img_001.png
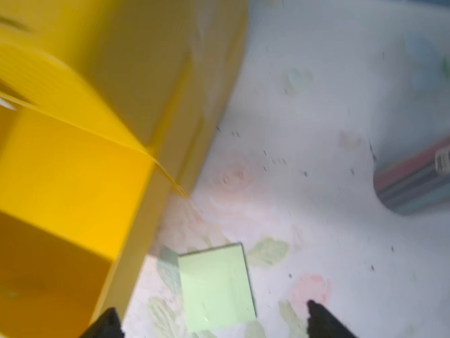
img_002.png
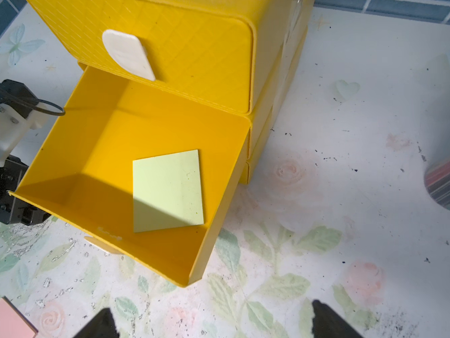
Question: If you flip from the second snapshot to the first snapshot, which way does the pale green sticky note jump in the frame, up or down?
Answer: down

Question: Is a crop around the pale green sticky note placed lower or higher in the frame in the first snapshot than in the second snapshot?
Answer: lower

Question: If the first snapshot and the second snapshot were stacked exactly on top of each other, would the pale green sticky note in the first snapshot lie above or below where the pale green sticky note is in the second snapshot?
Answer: below

